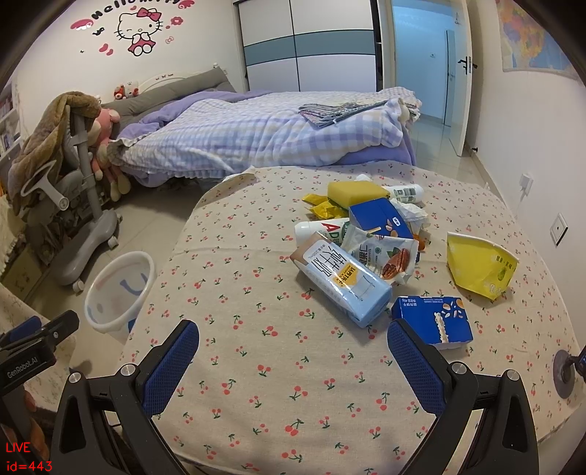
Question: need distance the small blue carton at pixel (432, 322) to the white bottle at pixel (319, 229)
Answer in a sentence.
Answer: distance from the small blue carton at pixel (432, 322) to the white bottle at pixel (319, 229) is roughly 187 mm

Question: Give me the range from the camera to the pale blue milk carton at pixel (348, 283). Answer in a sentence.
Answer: From where the picture was taken, the pale blue milk carton at pixel (348, 283) is about 228 mm away.

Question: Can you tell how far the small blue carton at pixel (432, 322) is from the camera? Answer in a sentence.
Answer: The z-distance from the camera to the small blue carton at pixel (432, 322) is 198 mm.

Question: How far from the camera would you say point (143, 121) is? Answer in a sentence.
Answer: In camera coordinates, point (143, 121) has a depth of 1103 mm.

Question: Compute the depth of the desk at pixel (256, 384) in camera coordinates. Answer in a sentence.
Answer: Measured from the camera, the desk at pixel (256, 384) is 194 mm away.

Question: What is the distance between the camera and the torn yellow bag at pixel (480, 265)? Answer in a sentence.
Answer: The depth at the torn yellow bag at pixel (480, 265) is 220 mm.

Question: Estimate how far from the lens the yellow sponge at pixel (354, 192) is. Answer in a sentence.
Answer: From the lens, the yellow sponge at pixel (354, 192) is about 310 mm away.

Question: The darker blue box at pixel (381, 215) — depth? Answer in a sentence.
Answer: Looking through the camera, the darker blue box at pixel (381, 215) is about 291 mm away.

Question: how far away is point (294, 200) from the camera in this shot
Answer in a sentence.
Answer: Point (294, 200) lies at roughly 426 mm from the camera.

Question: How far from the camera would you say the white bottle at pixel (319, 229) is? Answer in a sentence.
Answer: Looking through the camera, the white bottle at pixel (319, 229) is about 305 mm away.

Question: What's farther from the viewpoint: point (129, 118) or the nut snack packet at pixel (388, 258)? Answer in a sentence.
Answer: Checking point (129, 118) against the nut snack packet at pixel (388, 258), the farther from the camera turns out to be point (129, 118).

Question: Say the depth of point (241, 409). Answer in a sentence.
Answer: The z-distance from the camera to point (241, 409) is 174 mm.

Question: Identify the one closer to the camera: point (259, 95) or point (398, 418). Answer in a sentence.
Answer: Of point (259, 95) and point (398, 418), the one in front from the camera's view is point (398, 418).

